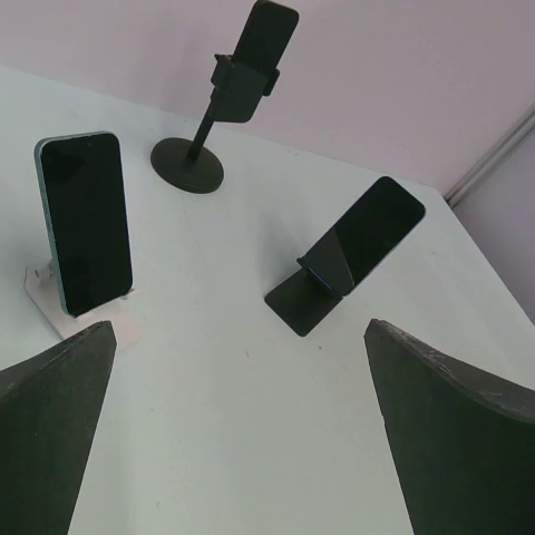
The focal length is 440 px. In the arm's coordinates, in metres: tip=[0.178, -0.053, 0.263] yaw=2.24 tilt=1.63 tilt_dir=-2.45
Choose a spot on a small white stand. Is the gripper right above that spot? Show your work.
Small white stand: pixel (40, 283)
Where the gripper would land: (100, 514)
Gap right in the image ~ -0.100 m
Gap up in the image ~ 0.193 m
Image right, in the arm's axes = (cos(yaw), sin(yaw)) = (cos(2.24), sin(2.24)) = (-0.620, 0.784)
Image up, in the arm's axes = (-sin(yaw), cos(yaw)) = (-0.784, -0.620)
Move = gap right * image right + gap up * image up = -0.100 * (-0.620, 0.784) + 0.193 * (-0.784, -0.620) = (-0.089, -0.198) m
Target = tip + move = (0.178, -0.053) + (-0.089, -0.198) = (0.089, -0.251) m
Length of the move = sqrt((-0.089)**2 + (-0.198)**2) = 0.217 m
Lined up (within 0.02 m)? 0.217 >= 0.02, so no
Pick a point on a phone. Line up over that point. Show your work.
Phone: pixel (79, 173)
Where the gripper would land: (100, 514)
Gap right in the image ~ -0.084 m
Gap up in the image ~ 0.192 m
Image right, in the arm's axes = (cos(yaw), sin(yaw)) = (cos(2.24), sin(2.24)) = (-0.620, 0.784)
Image up, in the arm's axes = (-sin(yaw), cos(yaw)) = (-0.784, -0.620)
Move = gap right * image right + gap up * image up = -0.084 * (-0.620, 0.784) + 0.192 * (-0.784, -0.620) = (-0.098, -0.185) m
Target = tip + move = (0.178, -0.053) + (-0.098, -0.185) = (0.080, -0.238) m
Length of the move = sqrt((-0.098)**2 + (-0.185)**2) = 0.209 m
Already lined up (within 0.02 m)? 0.209 >= 0.02, so no
